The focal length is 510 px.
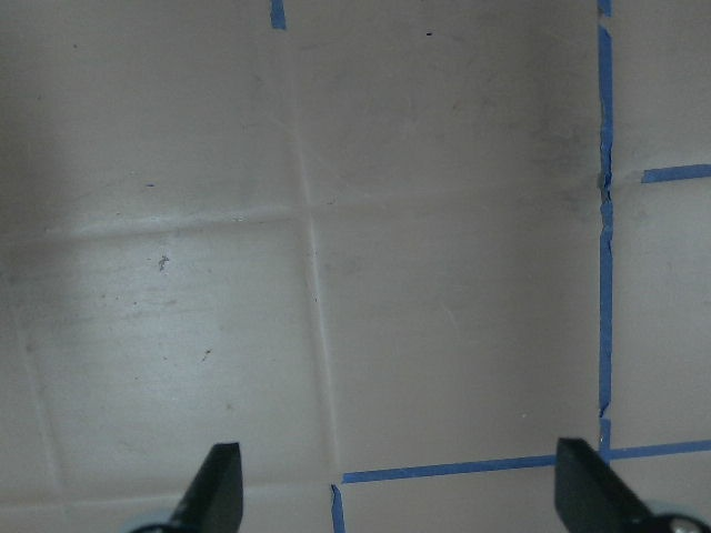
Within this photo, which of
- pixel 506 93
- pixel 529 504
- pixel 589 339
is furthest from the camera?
pixel 529 504

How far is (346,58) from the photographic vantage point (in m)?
0.38

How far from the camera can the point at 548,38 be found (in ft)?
1.23

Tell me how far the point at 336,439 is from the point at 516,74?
328 mm

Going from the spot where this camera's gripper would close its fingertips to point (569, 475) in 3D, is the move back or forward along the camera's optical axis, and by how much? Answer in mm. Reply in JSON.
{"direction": "back", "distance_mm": 23}

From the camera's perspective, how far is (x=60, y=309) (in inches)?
16.48

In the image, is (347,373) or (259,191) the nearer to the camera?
(259,191)

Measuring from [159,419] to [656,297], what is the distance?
42.7 centimetres

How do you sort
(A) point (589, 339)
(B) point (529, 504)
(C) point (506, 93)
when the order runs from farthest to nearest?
(B) point (529, 504) → (A) point (589, 339) → (C) point (506, 93)

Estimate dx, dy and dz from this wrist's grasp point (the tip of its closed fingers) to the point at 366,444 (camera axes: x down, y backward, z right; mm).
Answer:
(97, -285, -8)

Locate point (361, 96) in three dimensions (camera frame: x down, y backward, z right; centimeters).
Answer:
(-12.5, -38.4, -0.1)

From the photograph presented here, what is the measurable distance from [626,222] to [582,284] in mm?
59

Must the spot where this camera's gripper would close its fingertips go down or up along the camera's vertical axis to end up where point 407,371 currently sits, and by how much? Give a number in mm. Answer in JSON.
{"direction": "down", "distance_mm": 31}

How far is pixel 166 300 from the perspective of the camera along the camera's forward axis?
1.369 ft

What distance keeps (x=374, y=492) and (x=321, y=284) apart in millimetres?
195

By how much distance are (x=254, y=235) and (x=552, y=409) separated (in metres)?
0.29

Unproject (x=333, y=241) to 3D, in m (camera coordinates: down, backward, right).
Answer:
(-0.017, -0.407, -0.023)

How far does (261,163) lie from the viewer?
39.5cm

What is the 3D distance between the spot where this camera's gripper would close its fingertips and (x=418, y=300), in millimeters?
262

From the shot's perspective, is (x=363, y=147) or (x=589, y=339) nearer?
(x=363, y=147)

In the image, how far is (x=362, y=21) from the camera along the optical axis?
0.37 meters

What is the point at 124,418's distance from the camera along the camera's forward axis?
0.44 meters

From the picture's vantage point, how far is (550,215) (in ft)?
1.32

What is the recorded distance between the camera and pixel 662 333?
1.387ft

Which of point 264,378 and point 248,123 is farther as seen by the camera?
point 264,378

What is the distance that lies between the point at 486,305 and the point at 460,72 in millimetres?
182

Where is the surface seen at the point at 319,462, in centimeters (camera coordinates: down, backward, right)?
(17.4, -44.8, -3.7)
